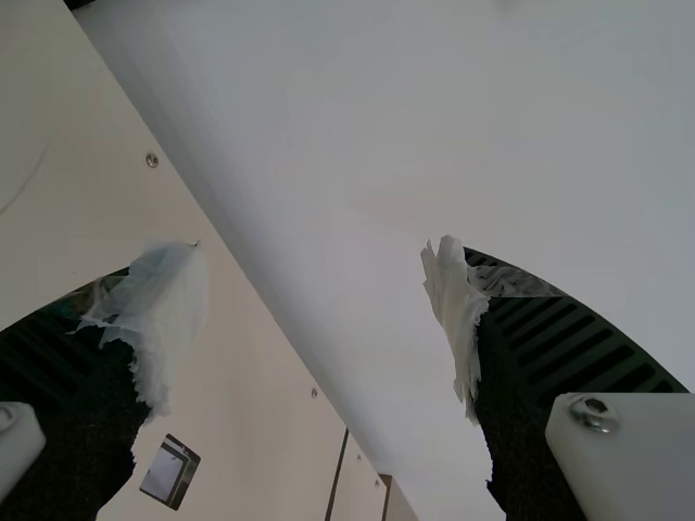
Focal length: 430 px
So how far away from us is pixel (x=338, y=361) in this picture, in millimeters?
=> roughly 707 mm
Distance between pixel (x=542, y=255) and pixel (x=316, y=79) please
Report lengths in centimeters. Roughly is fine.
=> roughly 31 cm
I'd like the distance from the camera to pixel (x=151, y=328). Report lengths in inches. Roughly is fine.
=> roughly 4 in
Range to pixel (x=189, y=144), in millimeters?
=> roughly 475 mm
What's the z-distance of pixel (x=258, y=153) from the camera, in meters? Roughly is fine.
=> roughly 0.47 m
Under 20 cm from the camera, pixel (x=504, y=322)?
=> yes
